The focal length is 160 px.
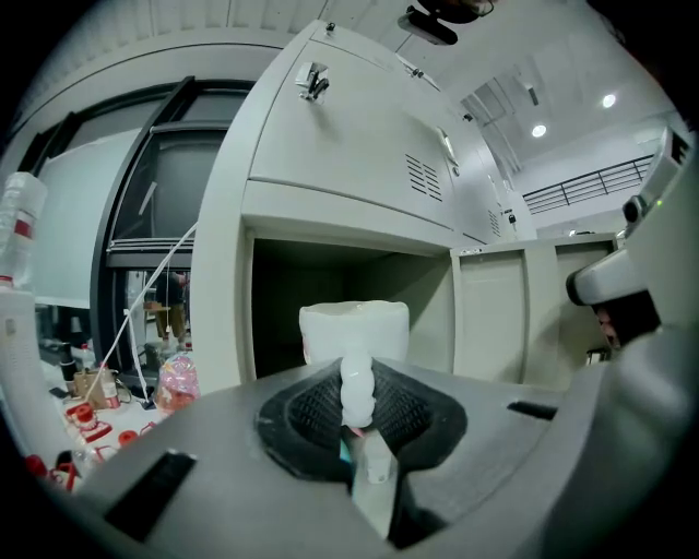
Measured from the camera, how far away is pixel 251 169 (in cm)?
10.4

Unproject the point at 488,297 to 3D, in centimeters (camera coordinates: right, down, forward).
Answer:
(18.8, 2.7, 18.6)

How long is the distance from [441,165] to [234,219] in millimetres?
320

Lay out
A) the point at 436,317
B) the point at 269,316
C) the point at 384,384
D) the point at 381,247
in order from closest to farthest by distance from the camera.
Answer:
the point at 384,384, the point at 381,247, the point at 436,317, the point at 269,316

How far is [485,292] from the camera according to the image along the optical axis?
19.0cm

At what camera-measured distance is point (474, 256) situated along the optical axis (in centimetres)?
20.0

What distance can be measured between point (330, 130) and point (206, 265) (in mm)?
173

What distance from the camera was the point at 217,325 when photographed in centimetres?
8.7

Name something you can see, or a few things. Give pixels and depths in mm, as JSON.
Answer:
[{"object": "handle", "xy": [356, 384], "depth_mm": 97}]

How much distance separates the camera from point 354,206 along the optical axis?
0.466 feet

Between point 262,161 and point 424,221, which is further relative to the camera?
point 424,221

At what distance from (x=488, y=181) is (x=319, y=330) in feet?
2.062

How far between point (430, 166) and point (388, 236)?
17.0 centimetres

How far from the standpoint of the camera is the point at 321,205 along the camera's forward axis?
12.8cm

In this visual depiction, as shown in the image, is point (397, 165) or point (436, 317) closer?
point (397, 165)

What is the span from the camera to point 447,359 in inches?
8.63

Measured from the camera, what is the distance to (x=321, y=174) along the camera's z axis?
0.427ft

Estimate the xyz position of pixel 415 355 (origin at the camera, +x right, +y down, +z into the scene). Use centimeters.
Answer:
(12.1, 14.6, 28.0)
